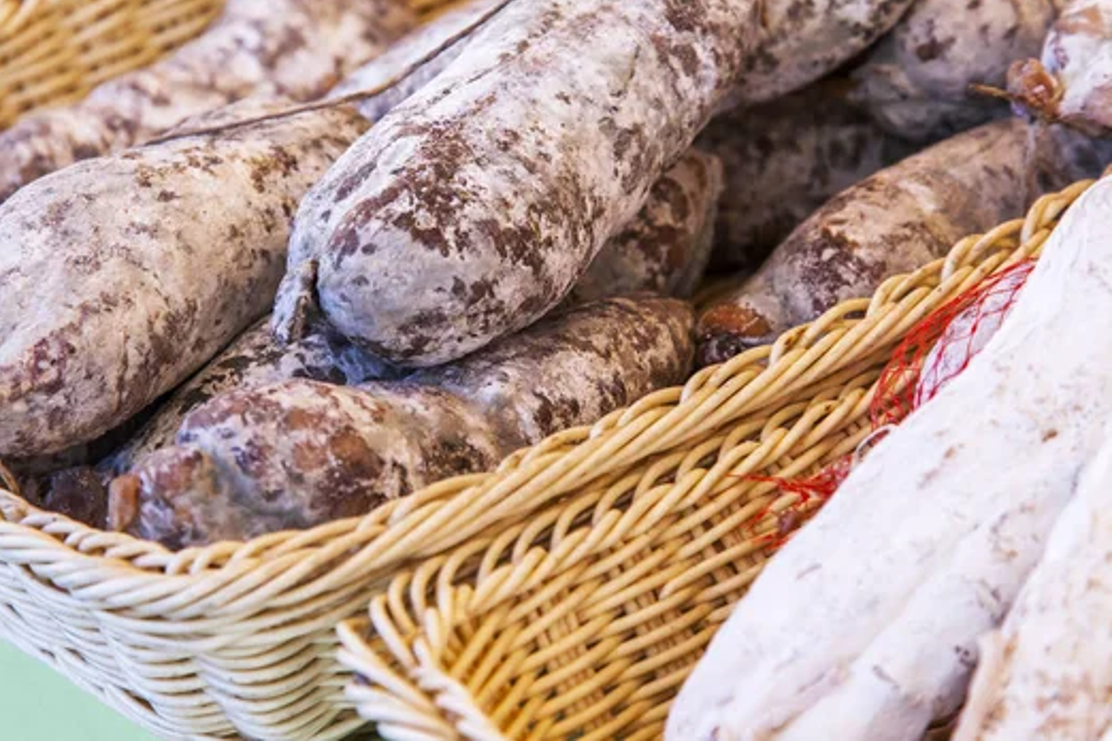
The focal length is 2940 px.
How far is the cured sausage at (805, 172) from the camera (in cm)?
65.6
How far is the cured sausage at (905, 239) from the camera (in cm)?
59.6
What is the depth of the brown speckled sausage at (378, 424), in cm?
52.7
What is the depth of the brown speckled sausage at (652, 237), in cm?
61.1
